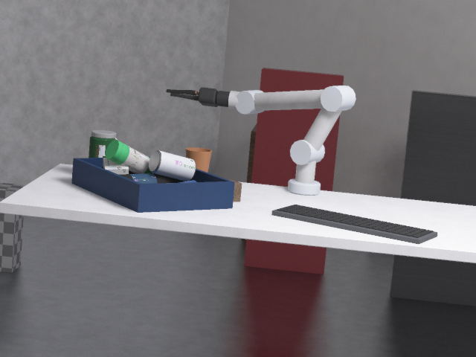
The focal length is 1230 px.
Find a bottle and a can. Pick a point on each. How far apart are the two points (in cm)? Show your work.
Bottle: at (128, 158), depth ≈ 347.6 cm
Can: at (172, 166), depth ≈ 346.5 cm
Gap across the image ≈ 12.7 cm
Depth gap = 347.6 - 346.5 = 1.1 cm
Distance = √(gap across the image² + depth gap²) = √(12.7² + 1.1²) = 12.7 cm
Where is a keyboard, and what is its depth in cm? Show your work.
Pixel: (355, 224)
Opposite edges: (279, 208), (431, 238)
Apparent span = √((431 - 279)² + (238 - 208)²) = 155 px
Actual span ≈ 43.2 cm
Distance from the camera = focal length · actual span / apparent span = 1230 · 43.2 / 155 = 342.8 cm
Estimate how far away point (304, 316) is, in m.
4.98
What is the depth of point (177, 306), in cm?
496.7
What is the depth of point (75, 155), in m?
6.76
